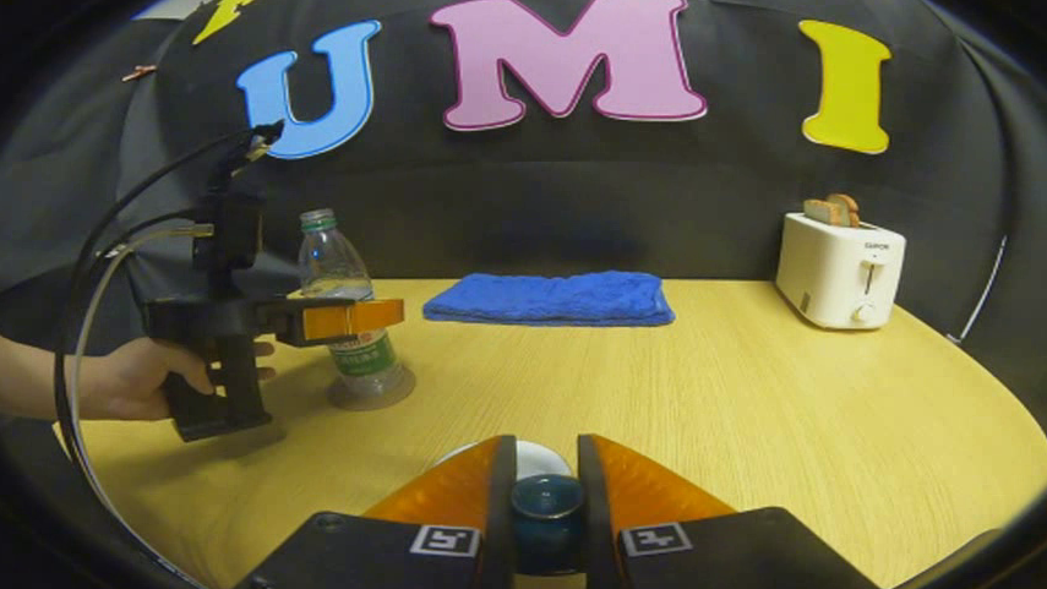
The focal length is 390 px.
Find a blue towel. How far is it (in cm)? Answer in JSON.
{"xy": [615, 296], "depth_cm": 56.8}
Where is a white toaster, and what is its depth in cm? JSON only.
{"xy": [838, 272], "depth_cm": 39.7}
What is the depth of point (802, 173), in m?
0.51
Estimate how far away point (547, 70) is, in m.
0.49
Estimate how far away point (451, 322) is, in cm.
56.7
